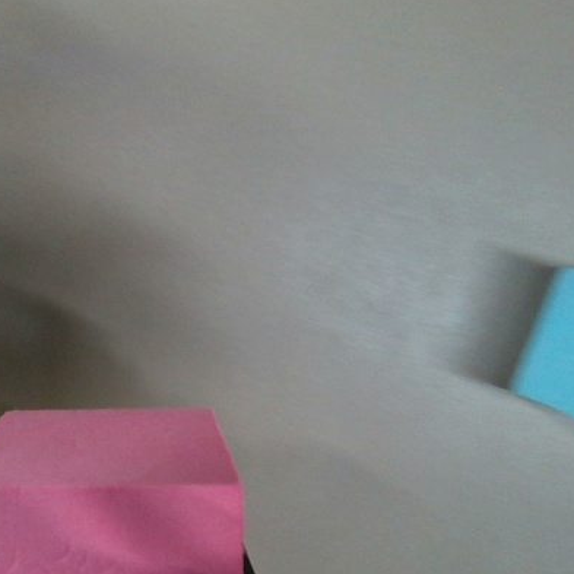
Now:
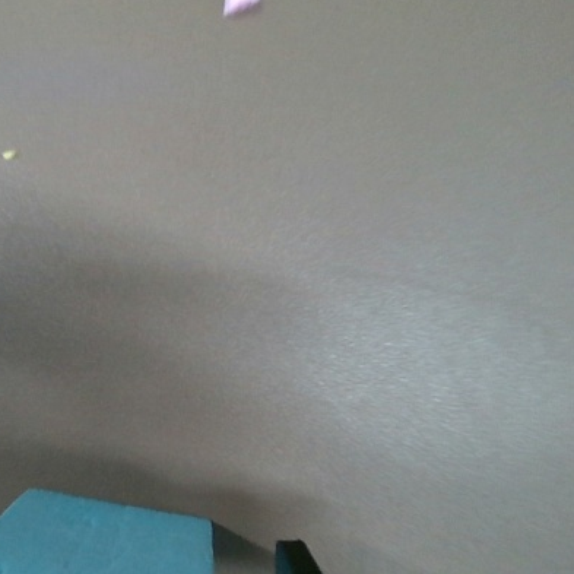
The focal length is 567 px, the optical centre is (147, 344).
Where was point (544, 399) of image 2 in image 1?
out of view
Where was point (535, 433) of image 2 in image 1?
out of view
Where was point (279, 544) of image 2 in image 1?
on the gripper
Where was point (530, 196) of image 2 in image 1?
out of view
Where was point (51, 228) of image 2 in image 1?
out of view
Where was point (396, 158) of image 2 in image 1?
out of view
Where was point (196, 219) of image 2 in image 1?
out of view
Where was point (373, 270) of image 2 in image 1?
out of view
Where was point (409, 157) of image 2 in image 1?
out of view
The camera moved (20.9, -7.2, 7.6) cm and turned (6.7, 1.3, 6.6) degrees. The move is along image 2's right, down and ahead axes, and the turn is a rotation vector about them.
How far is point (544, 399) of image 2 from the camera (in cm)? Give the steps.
Match in image 1: out of view, so can't triangulate
Estimated depth ≈ 16.1 cm
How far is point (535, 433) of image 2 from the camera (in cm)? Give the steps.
Match in image 1: out of view, so can't triangulate
Estimated depth ≈ 16.1 cm
